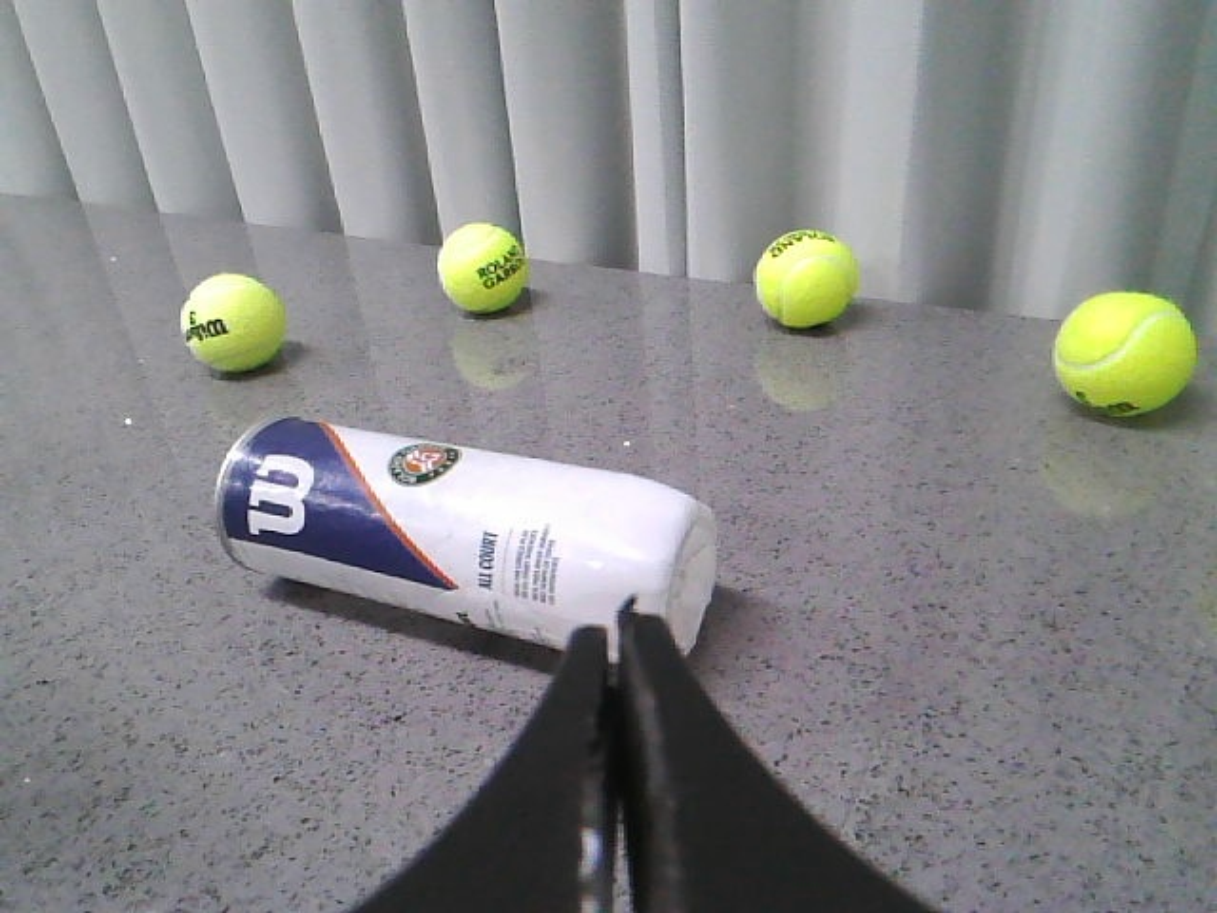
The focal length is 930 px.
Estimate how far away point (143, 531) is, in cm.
48.9
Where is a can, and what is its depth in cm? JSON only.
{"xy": [521, 546], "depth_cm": 33.8}
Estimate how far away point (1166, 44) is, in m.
0.54
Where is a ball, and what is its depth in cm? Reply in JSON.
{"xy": [1126, 343], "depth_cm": 48.4}
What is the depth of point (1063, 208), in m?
0.61
